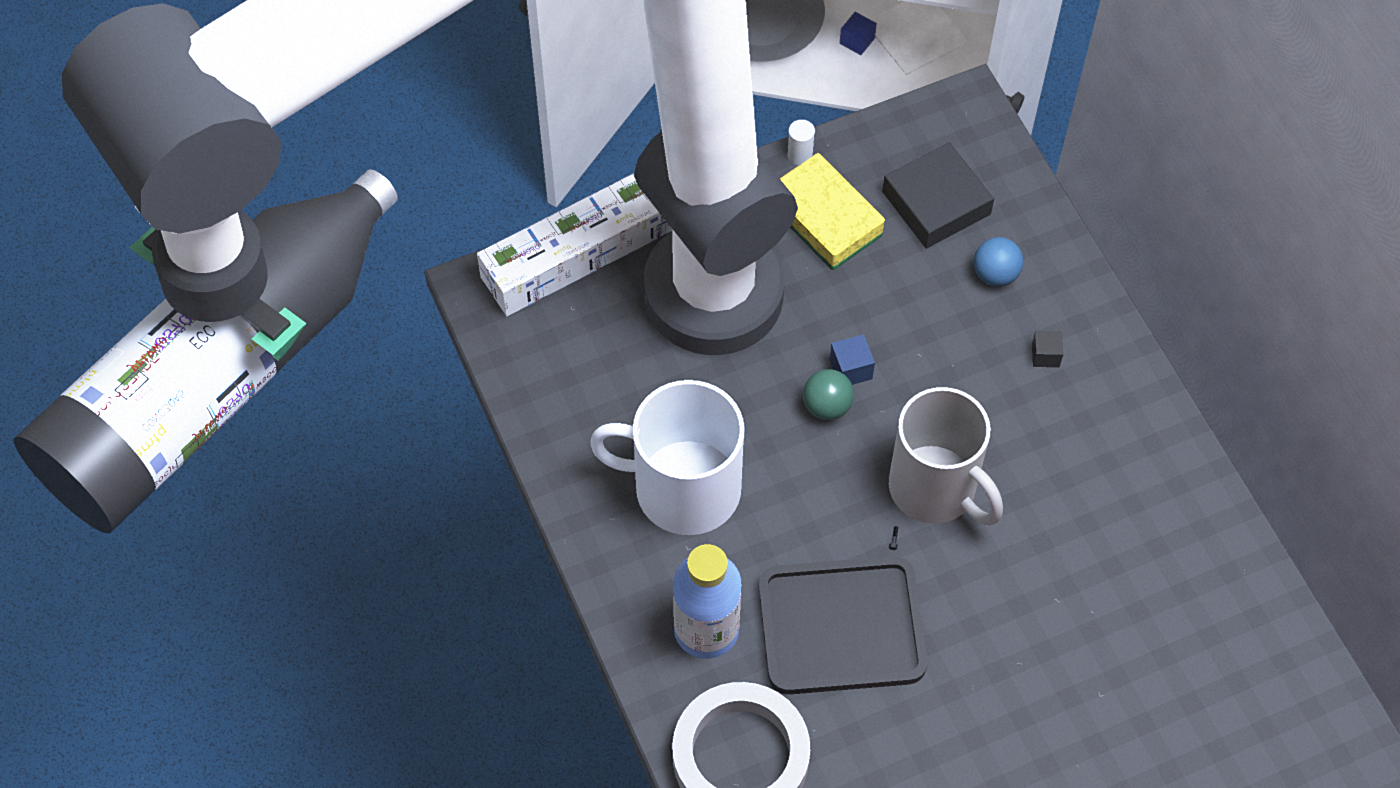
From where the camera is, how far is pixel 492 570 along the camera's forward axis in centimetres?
281.6

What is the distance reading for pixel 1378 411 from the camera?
187.0 centimetres

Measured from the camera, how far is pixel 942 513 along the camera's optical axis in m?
1.833

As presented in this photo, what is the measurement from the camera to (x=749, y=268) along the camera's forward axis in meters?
1.873

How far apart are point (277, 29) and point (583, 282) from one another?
2.216 feet

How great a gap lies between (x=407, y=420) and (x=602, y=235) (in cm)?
104.2

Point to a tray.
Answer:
[842, 625]

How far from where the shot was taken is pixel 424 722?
2721mm

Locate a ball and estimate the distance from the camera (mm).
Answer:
(828, 394), 1861 mm

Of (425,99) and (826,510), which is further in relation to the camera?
(425,99)

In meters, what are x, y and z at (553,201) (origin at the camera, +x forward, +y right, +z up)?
(3.058, -0.200, 0.262)

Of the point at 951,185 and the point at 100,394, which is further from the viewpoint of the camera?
the point at 951,185

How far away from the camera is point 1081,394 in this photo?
190.7 centimetres

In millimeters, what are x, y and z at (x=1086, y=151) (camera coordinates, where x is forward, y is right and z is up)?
(2243, 386, 242)

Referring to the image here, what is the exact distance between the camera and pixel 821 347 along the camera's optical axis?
6.325 feet

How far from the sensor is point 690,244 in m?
1.778

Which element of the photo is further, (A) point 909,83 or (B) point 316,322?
(A) point 909,83

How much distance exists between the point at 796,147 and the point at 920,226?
133mm

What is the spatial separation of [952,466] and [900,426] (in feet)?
0.173
